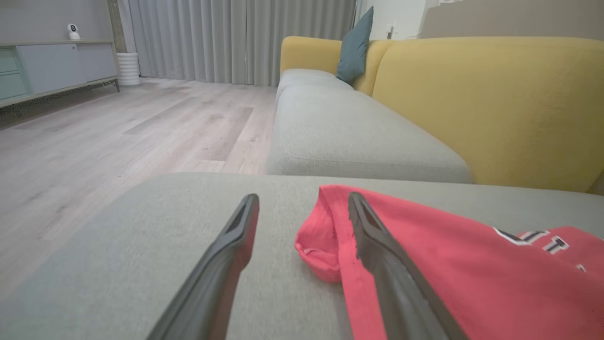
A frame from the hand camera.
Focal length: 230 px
1. In terms of distance from the camera, does the surface at (128,229) exceed the surface at (455,137)? Write 1 for yes and 0 for no.
0
2. If I drew a straight line from the surface at (64,20) to the surface at (474,319), how long would it be? Tell me briefly.
My estimate is 345.5 cm.
3. depth of the surface at (226,14)
Tell me briefly.
Roughly 306.9 cm.
4. Depth reading at the surface at (82,295)? Tell me briefly.
Depth: 19.7 cm.
5. Checking: how far is the surface at (455,137) from the surface at (226,14)? Tell me briefly.
Straight line: 349.8 cm.
6. I want to know how far the surface at (128,41) is from the camera. Tell me briefly.
Close to 283.6 cm.
7. Taking the surface at (474,319) as the reference, how far behind it is the surface at (64,20) in depth? Tell me briefly.
Looks like 187.1 cm.
